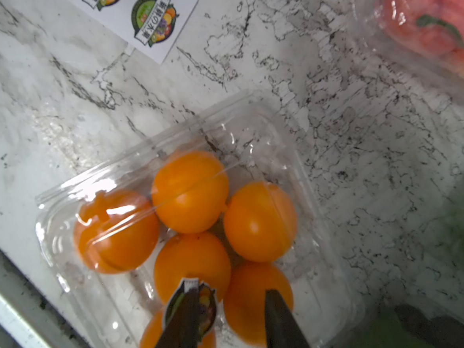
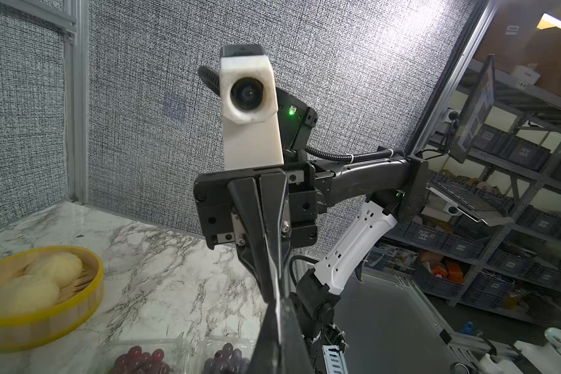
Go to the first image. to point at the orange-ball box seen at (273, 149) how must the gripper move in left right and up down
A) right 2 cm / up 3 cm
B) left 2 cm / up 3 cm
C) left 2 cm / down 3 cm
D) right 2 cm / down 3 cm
A

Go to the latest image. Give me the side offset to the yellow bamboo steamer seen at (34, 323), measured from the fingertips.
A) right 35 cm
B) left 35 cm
B

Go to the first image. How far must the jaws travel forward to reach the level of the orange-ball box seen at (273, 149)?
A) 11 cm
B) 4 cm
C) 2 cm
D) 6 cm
D

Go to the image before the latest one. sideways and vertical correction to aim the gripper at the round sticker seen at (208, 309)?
left 1 cm / down 0 cm

